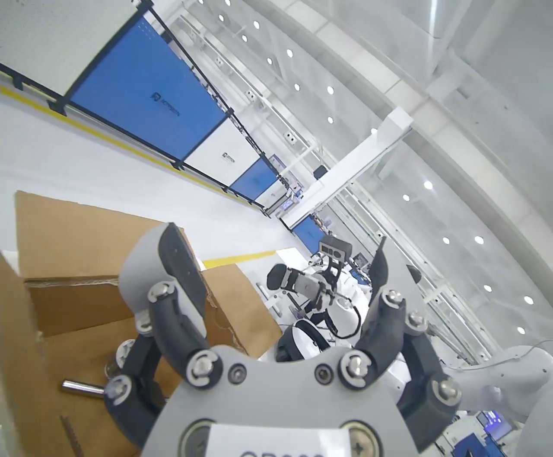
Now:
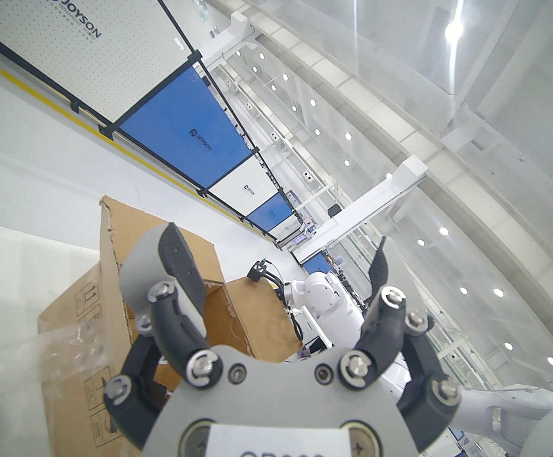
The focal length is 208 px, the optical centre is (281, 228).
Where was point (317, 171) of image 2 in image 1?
[299, 131]
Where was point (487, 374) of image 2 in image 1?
[468, 314]
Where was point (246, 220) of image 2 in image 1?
[230, 190]
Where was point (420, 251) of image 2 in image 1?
[405, 206]
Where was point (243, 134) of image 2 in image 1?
[215, 95]
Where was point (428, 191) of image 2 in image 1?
[414, 145]
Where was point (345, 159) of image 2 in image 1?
[328, 116]
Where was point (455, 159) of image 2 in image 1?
[440, 109]
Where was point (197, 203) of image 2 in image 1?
[174, 177]
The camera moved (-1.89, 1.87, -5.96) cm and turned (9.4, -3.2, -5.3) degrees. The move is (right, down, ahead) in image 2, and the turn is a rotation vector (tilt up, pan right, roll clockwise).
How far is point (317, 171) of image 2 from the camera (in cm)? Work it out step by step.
In image 1: (299, 131)
Lens distortion: small
Without the rotation = (299, 131) rotated by (-9.4, 3.2, 5.3) degrees = (316, 172)
Parallax in x = 316 − 317 = -1 px, too small to triangulate
Estimated depth ≈ 950.7 cm
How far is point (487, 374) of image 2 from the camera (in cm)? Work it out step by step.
In image 1: (468, 314)
Lens distortion: too large to triangulate
Estimated depth ≈ 717.3 cm
